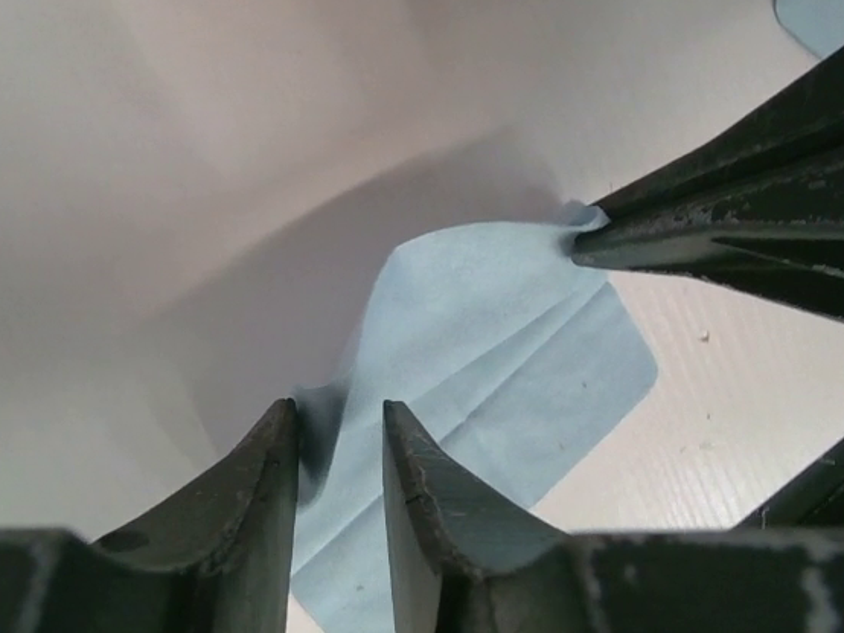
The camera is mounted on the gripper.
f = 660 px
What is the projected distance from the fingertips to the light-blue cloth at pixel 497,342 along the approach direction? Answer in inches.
Approximately 1.6 inches.
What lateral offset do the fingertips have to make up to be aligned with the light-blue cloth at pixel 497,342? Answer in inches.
I'd say 1.8 inches right.
